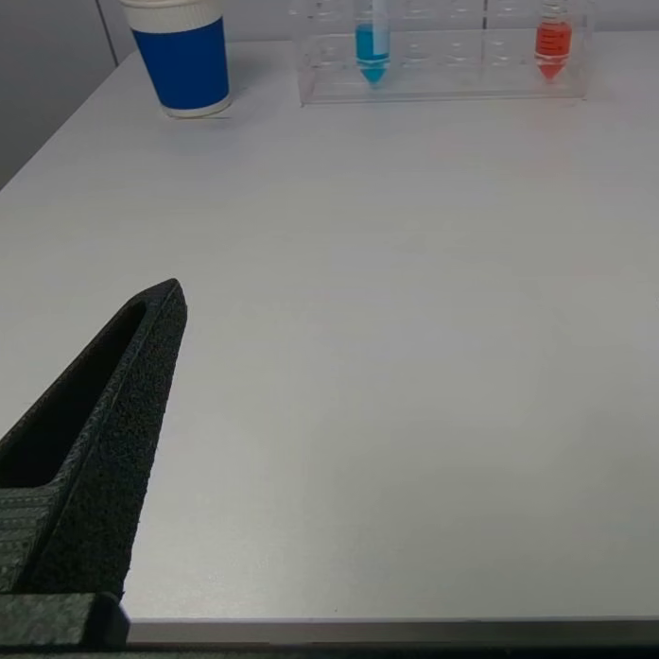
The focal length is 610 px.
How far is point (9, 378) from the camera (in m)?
0.291
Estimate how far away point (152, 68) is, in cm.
47.3
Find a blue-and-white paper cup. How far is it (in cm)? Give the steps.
Location: (169, 28)
Endpoints: (139, 50), (224, 43)
Apparent size = sqrt((224 - 139)^2 + (50 - 43)^2) = 85 px
Real size: about 6.4 cm
Depth = focal length * real size / apparent size = 610 * 6.4 / 85 = 45.9 cm
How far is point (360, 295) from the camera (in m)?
0.328
